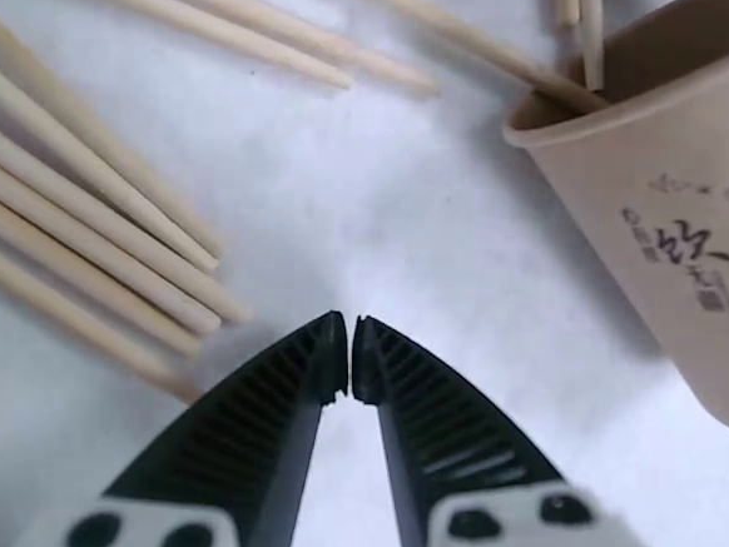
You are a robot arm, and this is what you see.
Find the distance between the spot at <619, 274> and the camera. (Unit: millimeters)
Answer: Approx. 132 mm.
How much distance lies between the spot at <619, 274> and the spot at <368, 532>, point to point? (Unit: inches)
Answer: Approx. 3.5 in.
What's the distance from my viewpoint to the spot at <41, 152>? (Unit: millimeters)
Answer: Approx. 132 mm.
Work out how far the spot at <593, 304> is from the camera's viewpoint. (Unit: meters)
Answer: Approx. 0.159 m.
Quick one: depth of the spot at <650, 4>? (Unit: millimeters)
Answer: Approx. 167 mm.
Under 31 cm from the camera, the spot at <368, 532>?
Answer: Yes.
